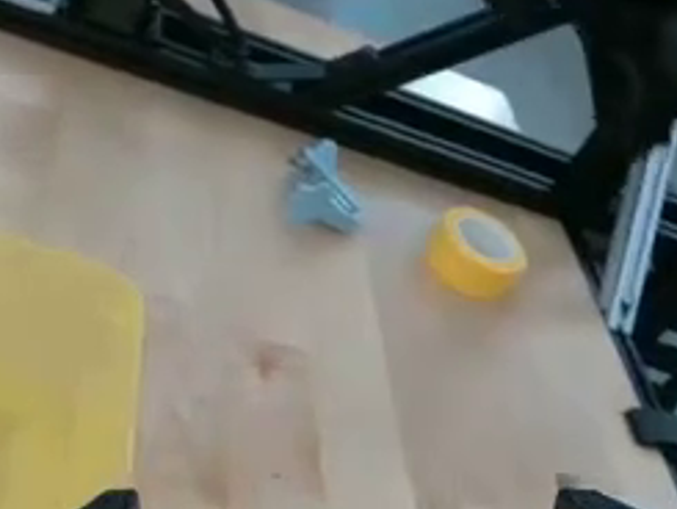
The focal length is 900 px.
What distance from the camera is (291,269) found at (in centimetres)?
49.6

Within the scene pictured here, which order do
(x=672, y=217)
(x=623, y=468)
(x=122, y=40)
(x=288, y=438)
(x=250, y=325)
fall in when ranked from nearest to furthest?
(x=288, y=438) < (x=250, y=325) < (x=623, y=468) < (x=122, y=40) < (x=672, y=217)

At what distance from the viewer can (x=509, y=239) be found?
0.58 metres

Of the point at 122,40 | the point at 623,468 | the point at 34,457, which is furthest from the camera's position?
the point at 122,40

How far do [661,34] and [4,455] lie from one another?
0.31 m

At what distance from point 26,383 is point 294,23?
424 mm

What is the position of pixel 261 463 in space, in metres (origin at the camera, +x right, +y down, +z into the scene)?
(-0.035, 0.092, 0.385)

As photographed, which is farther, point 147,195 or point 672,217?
point 672,217

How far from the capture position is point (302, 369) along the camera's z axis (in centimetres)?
44.1

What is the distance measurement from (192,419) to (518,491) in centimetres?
17.4

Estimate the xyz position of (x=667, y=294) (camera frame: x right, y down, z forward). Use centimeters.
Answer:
(26.1, 3.4, 74.4)

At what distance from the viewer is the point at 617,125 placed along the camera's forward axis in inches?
18.47

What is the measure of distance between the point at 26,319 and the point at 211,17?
337 millimetres

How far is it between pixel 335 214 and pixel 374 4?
0.38m

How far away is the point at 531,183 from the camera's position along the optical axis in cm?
67.6

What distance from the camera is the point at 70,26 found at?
0.54 metres

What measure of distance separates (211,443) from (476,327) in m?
0.21

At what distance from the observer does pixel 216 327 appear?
0.43 meters

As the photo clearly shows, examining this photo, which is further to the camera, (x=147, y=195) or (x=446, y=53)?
(x=446, y=53)

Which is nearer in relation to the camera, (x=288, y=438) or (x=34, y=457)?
(x=34, y=457)

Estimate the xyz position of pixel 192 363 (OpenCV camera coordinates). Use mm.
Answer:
(-69, 51, 410)

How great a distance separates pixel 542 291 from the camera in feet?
1.98

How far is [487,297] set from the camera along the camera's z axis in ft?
1.85
